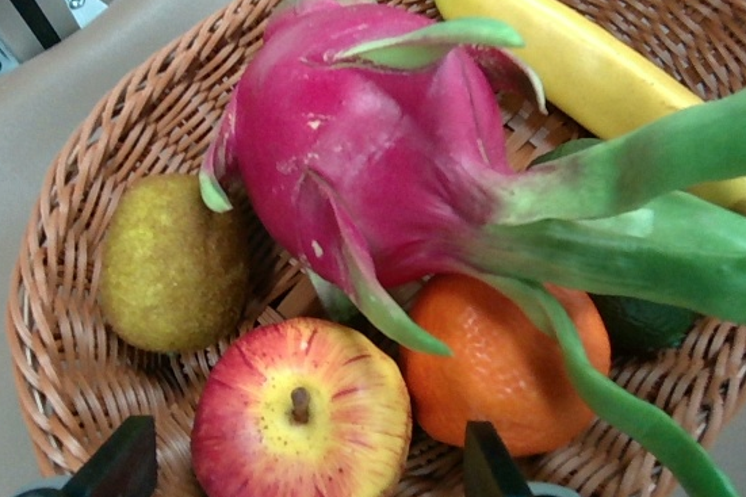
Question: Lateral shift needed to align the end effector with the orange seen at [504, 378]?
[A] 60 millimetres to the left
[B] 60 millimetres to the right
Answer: B

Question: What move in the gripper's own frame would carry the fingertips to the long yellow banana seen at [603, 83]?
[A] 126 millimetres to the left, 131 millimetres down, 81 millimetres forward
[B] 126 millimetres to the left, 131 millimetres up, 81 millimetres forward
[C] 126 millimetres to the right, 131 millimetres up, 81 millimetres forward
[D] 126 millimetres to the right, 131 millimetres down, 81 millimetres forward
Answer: C

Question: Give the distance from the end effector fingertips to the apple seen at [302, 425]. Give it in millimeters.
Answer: 10 millimetres

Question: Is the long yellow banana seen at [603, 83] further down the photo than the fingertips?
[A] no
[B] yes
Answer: A

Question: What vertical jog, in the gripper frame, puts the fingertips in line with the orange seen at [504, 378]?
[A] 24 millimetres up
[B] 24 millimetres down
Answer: A

